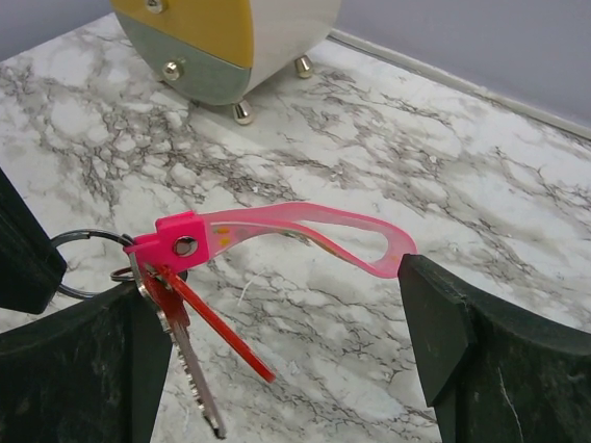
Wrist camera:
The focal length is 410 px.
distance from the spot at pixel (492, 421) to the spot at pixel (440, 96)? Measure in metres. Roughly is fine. 0.53
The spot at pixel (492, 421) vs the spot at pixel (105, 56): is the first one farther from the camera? no
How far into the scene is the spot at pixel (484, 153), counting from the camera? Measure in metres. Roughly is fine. 0.47
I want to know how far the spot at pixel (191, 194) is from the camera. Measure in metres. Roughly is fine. 0.44
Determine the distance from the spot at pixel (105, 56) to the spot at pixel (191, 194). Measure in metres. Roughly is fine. 0.32
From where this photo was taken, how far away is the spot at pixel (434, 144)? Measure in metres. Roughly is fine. 0.48
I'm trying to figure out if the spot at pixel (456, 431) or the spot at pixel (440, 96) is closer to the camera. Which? spot at pixel (456, 431)
